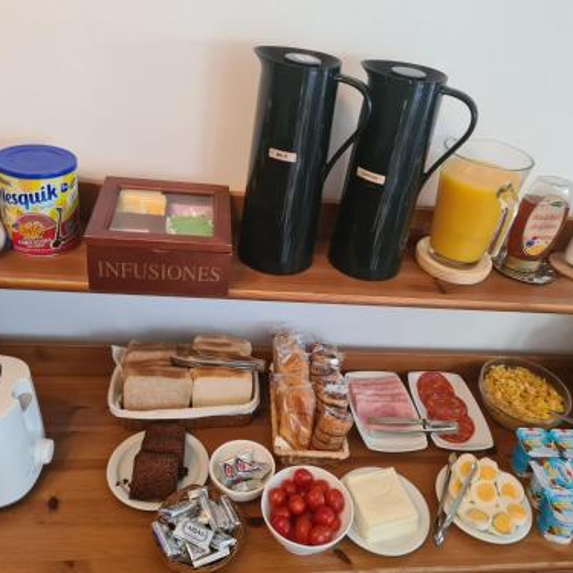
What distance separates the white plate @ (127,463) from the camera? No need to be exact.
120 cm.
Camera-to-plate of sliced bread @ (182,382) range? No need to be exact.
124 cm.
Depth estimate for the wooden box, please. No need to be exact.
102 cm.
